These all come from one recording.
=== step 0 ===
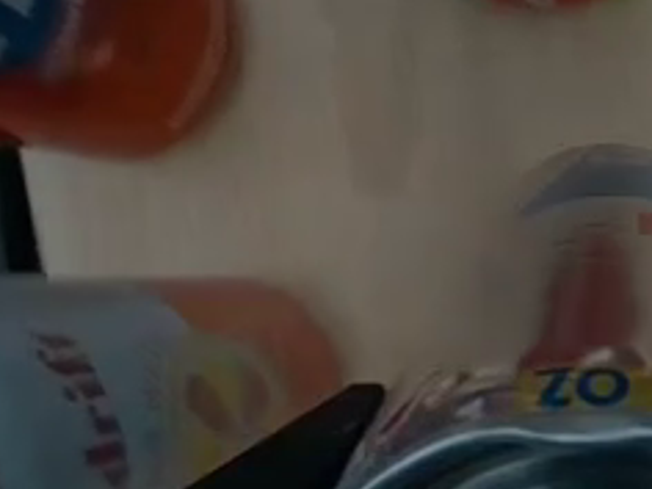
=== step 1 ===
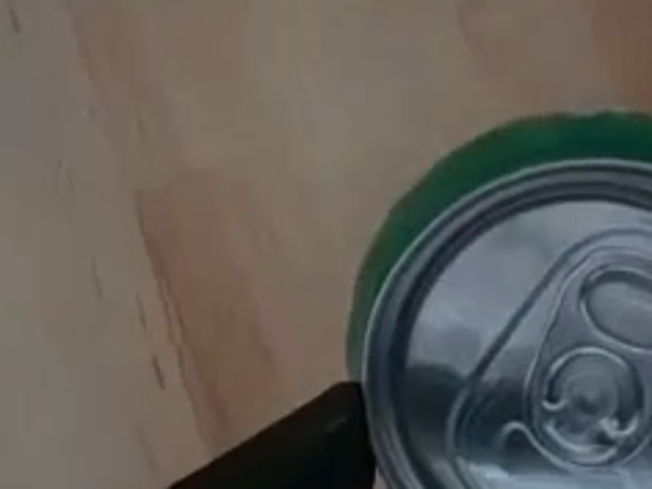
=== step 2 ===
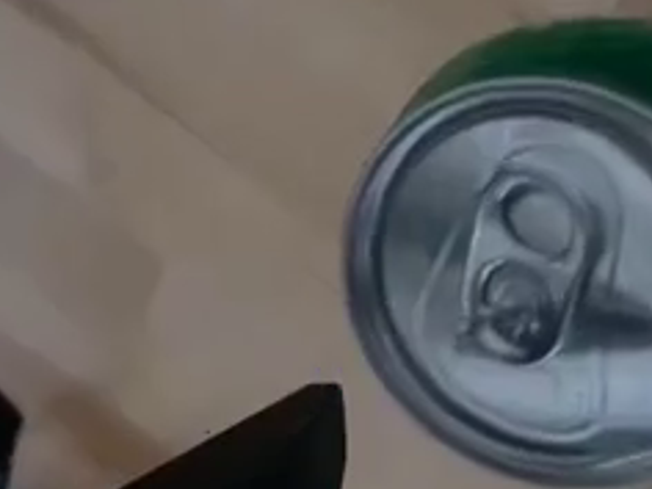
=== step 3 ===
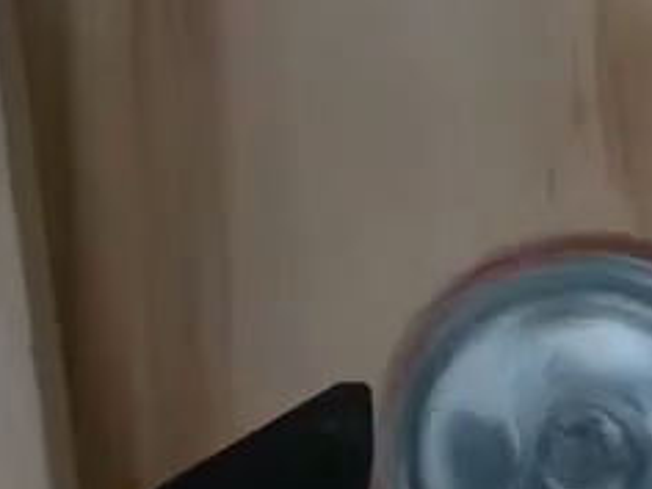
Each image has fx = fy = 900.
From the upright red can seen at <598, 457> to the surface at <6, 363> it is 0.16 metres.
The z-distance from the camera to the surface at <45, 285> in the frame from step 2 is 0.35 metres.
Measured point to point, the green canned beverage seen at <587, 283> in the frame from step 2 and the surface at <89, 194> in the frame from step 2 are 0.25 metres apart.
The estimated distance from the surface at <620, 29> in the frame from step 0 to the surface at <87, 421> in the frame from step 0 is 0.13 metres.
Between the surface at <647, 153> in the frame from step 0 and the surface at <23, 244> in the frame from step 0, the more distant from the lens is the surface at <23, 244> in the frame from step 0.
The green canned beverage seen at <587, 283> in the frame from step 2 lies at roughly 0.10 metres from the camera.
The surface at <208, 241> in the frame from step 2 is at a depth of 0.30 metres.
